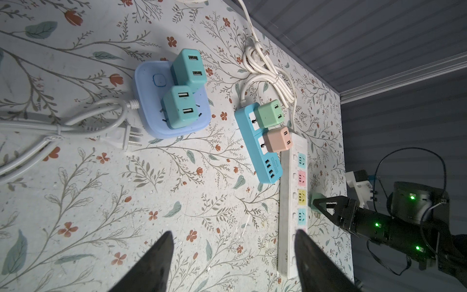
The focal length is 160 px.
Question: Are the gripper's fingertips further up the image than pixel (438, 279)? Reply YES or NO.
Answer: YES

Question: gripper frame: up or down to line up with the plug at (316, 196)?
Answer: down

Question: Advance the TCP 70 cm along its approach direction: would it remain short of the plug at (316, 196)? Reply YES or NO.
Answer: NO

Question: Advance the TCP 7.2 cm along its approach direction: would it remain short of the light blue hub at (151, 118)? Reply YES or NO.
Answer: YES

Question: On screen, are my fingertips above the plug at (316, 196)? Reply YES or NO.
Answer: NO

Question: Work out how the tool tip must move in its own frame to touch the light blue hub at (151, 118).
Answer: 102 mm to the left, 23 mm up and 142 mm forward

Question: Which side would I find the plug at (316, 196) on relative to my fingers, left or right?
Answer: right

